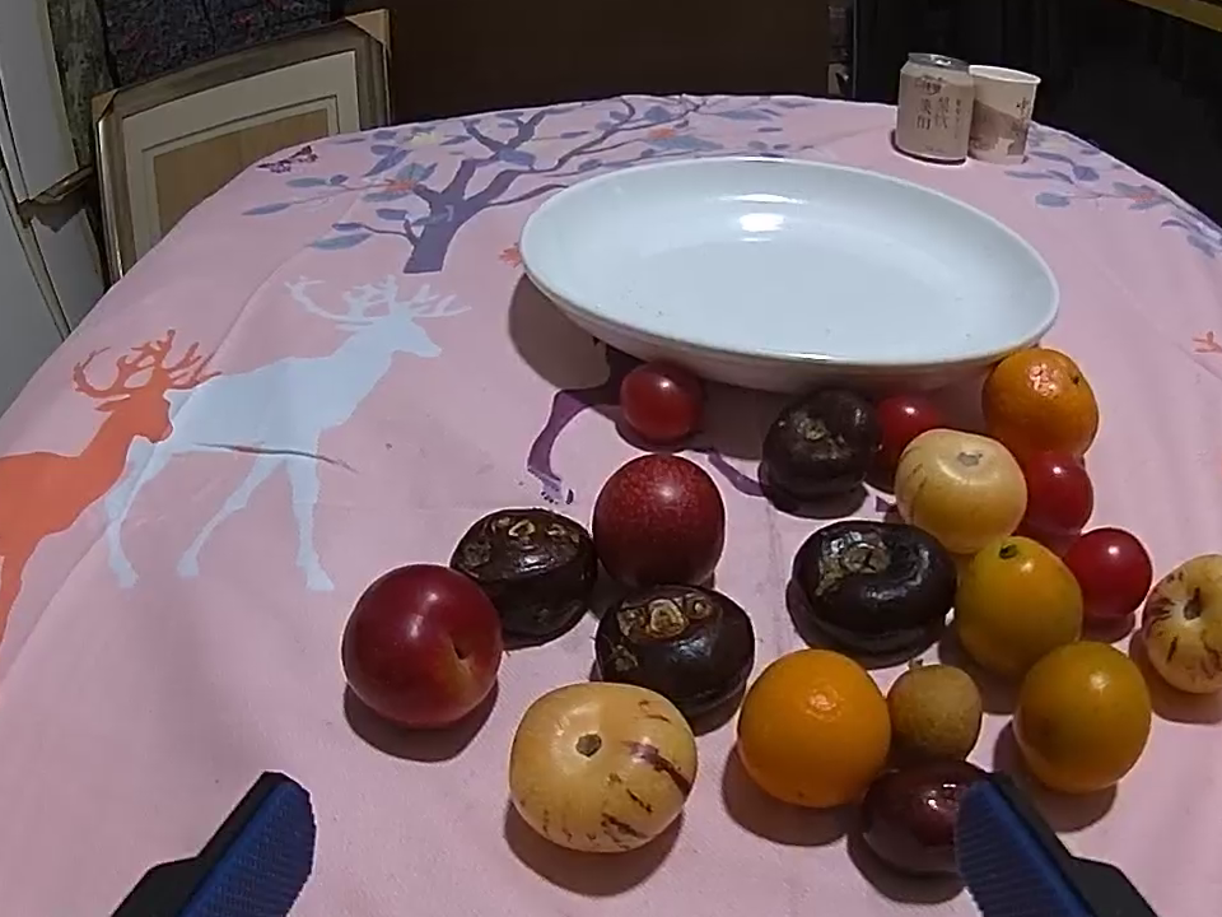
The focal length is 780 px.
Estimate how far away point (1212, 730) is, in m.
0.181
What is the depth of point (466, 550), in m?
0.222
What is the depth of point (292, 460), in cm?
28.1
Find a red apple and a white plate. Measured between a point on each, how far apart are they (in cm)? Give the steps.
Red apple: pixel (420, 647), depth ≈ 18.0 cm
White plate: pixel (773, 274), depth ≈ 37.0 cm
Difference in the image plane ≈ 20.5 cm
Depth difference = 37.0 − 18.0 = 19.0 cm
Straight-line distance = √(difference in the image plane² + depth difference²) = √(20.5² + 19.0²) = 28.0 cm
